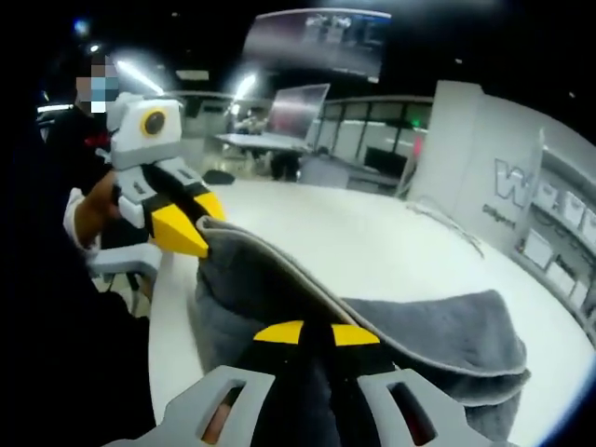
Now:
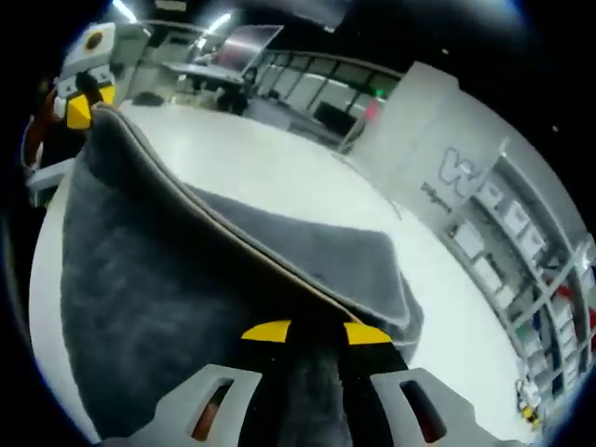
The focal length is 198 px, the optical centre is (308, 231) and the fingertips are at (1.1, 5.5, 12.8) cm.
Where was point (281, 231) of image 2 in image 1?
[422, 320]
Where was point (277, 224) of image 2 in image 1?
[416, 314]
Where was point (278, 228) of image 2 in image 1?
[419, 317]
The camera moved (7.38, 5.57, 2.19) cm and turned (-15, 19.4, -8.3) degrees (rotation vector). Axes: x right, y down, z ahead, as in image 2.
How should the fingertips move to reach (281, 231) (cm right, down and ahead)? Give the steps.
In image 1: (422, 320)
Lens distortion: too large to triangulate
Depth ≈ 18.8 cm
Right of the camera = (x - centre x) × depth / focal length = (281 - 308) × 18.8 / 198 = -2.6 cm
Down from the camera = (y - centre y) × depth / focal length = (231 - 231) × 18.8 / 198 = 0.0 cm
Offset = (right, down, depth) - fingertips = (-2.6, 0.0, 18.8) - (1.1, 5.5, 12.8) = (-3.7, -5.5, 6.0) cm
Would closing now pinch that exact spot? no
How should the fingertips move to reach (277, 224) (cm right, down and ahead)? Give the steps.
In image 1: (416, 314)
Lens distortion: too large to triangulate
Depth ≈ 19.3 cm
Right of the camera = (x - centre x) × depth / focal length = (277 - 308) × 19.3 / 198 = -3.0 cm
Down from the camera = (y - centre y) × depth / focal length = (224 - 231) × 19.3 / 198 = -0.7 cm
Offset = (right, down, depth) - fingertips = (-3.0, -0.7, 19.3) - (1.1, 5.5, 12.8) = (-4.1, -6.2, 6.5) cm
Would closing now pinch that exact spot? no
